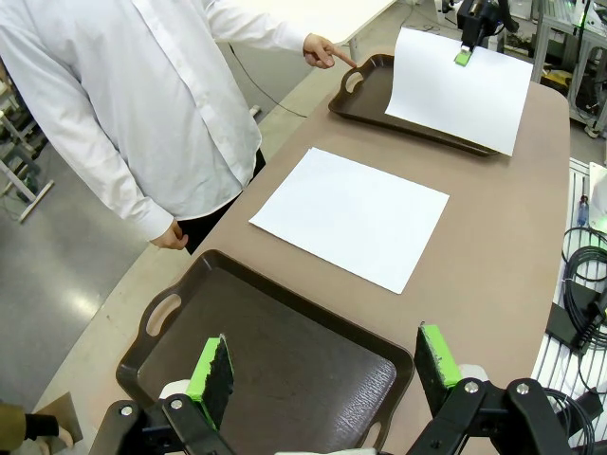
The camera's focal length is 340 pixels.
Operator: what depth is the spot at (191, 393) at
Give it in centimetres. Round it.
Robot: roughly 10 cm
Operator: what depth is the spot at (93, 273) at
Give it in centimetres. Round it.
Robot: roughly 178 cm
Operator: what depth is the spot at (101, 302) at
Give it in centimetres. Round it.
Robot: roughly 165 cm
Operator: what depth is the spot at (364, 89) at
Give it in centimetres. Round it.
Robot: roughly 79 cm
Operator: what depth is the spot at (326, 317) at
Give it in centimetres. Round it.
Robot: roughly 48 cm
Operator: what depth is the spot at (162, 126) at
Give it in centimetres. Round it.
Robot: roughly 63 cm
